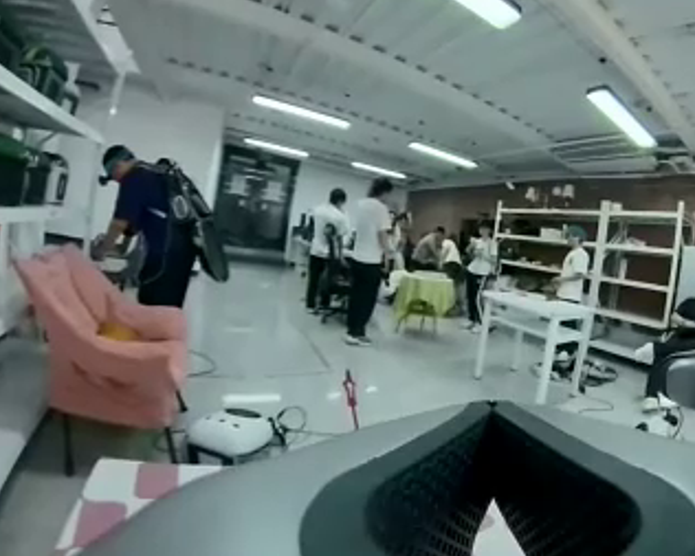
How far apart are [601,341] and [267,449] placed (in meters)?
3.878

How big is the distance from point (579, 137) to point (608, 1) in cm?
263.1

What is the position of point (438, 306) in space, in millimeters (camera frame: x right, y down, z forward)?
(1002, 339, 3692)

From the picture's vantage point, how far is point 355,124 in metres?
5.054

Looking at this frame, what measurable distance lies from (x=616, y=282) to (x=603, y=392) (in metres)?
1.604

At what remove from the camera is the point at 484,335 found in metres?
2.708

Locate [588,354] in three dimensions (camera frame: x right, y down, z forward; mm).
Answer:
(2795, 1047, 3266)

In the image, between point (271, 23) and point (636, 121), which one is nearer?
point (636, 121)

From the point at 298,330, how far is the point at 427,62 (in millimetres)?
3067

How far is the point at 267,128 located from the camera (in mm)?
5313

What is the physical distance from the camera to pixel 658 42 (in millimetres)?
1265

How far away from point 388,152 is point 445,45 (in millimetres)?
2995

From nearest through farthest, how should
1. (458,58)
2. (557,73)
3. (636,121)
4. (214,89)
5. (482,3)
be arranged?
1. (482,3)
2. (636,121)
3. (557,73)
4. (458,58)
5. (214,89)

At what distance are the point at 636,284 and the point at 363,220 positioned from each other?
3.218 metres

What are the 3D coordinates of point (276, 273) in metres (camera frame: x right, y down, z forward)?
(-1.210, -0.068, 6.005)

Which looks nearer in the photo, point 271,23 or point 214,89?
point 271,23

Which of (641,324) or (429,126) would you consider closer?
(641,324)

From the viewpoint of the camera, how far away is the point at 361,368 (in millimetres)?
2943

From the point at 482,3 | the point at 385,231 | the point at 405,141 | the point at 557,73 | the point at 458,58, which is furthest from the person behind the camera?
the point at 405,141

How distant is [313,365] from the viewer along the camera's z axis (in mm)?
2888

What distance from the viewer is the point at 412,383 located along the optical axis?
2670 millimetres

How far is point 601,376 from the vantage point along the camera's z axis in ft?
8.139

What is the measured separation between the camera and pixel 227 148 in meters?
5.400
